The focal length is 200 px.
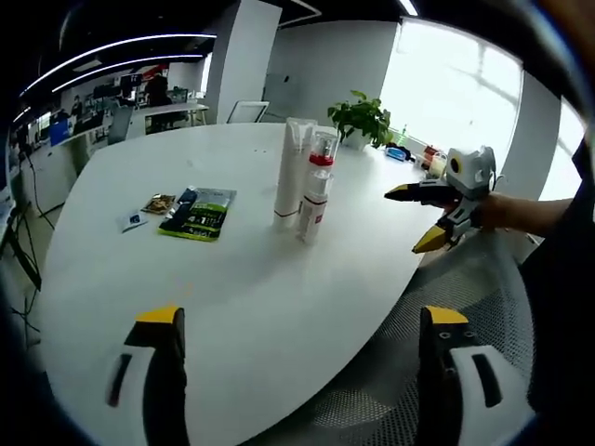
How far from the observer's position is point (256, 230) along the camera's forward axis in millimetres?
328

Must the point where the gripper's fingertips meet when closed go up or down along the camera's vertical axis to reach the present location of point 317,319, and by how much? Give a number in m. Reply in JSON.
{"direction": "down", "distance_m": 0.069}

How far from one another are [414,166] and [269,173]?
3.544 feet

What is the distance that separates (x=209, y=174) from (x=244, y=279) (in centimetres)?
33.6

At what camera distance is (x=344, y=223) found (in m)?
0.40

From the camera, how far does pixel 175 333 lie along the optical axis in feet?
0.23

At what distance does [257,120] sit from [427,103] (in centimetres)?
200.8

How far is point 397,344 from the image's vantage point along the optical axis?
0.20m

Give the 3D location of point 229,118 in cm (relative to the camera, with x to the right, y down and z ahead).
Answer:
(-47.3, -68.0, 109.4)

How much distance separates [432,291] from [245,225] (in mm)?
342

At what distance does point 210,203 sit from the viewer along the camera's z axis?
356 millimetres

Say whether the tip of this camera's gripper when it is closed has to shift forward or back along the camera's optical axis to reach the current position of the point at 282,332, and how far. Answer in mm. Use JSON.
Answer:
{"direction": "forward", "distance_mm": 74}

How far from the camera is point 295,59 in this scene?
2.55 metres

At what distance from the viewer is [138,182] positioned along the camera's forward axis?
0.37m

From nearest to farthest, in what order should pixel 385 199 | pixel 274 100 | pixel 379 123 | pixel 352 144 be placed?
pixel 385 199, pixel 379 123, pixel 352 144, pixel 274 100

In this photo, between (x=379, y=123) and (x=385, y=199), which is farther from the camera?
(x=379, y=123)

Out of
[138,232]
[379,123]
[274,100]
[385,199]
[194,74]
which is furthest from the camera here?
[194,74]

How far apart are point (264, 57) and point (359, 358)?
3389 millimetres

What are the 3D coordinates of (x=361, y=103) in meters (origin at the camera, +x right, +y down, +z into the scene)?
(0.336, -0.668, 0.922)

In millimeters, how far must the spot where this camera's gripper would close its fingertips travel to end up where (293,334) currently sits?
108

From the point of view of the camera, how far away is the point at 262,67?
2274mm

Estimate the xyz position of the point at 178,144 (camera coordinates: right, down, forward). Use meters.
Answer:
(-0.491, -0.312, 0.630)

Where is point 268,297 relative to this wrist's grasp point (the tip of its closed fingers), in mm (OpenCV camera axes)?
(-39, 45, 108)

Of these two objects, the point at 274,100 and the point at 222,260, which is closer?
the point at 222,260

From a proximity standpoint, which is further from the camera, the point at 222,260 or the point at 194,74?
the point at 194,74

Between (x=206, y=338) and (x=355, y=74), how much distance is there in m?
3.06

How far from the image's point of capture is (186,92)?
2.70 m
